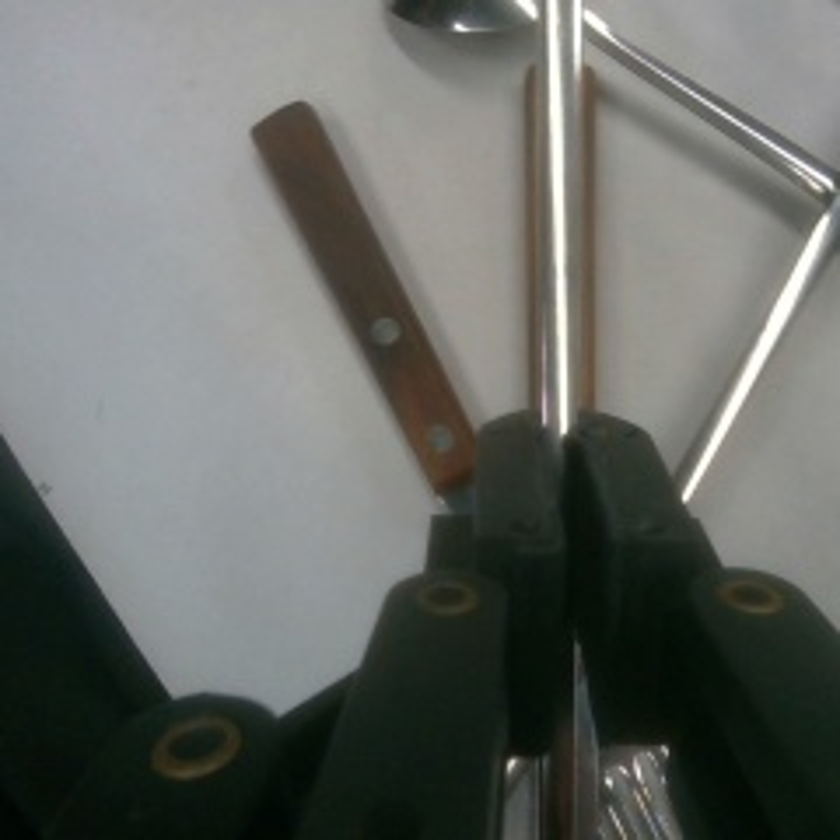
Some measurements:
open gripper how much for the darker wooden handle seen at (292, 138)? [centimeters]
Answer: 1.4 cm
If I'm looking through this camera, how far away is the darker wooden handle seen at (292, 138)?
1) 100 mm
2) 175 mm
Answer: 2
